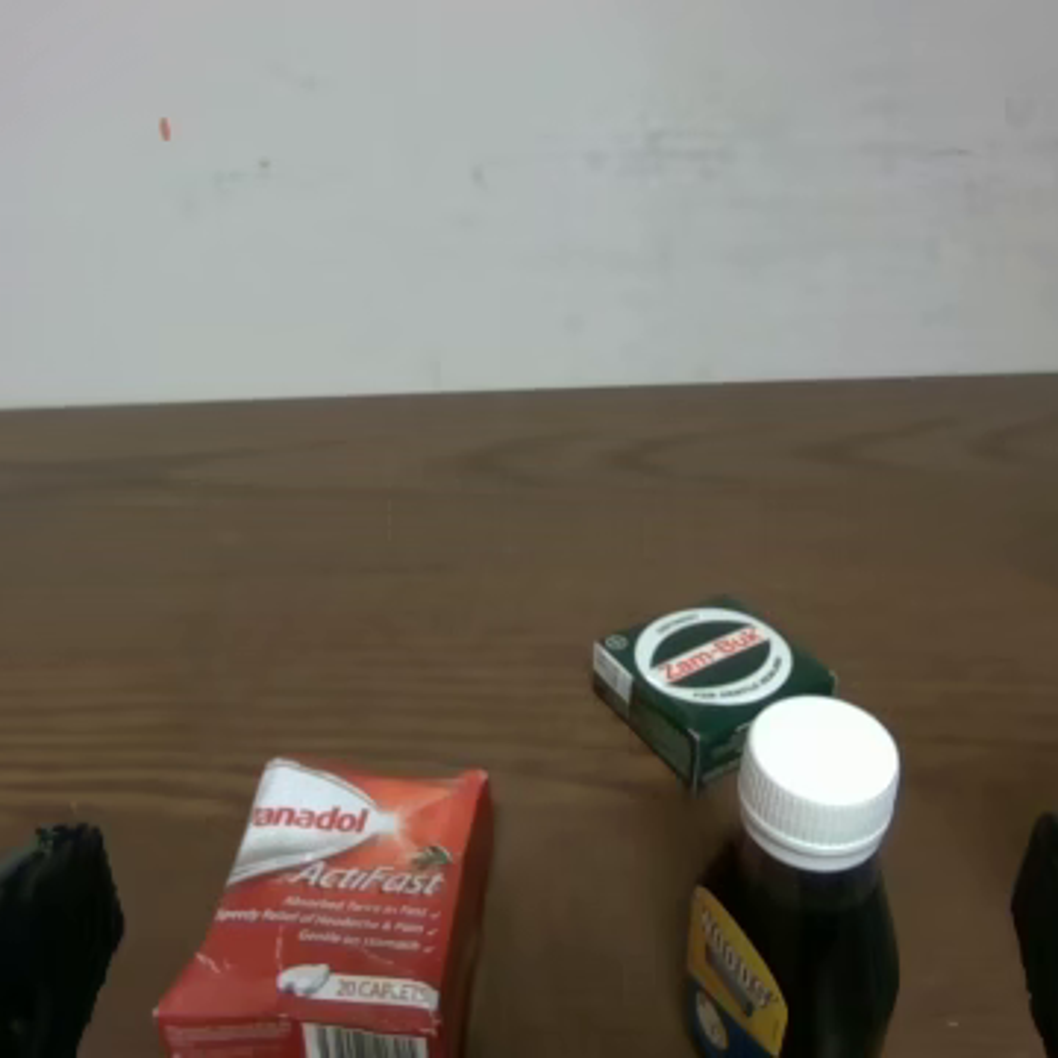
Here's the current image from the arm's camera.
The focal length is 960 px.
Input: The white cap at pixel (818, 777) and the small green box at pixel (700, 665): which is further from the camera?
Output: My answer is the small green box.
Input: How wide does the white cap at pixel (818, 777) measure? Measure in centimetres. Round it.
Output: About 3 centimetres, judging by the image.
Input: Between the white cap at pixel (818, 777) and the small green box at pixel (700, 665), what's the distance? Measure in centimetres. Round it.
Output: Estimated: 16 centimetres.
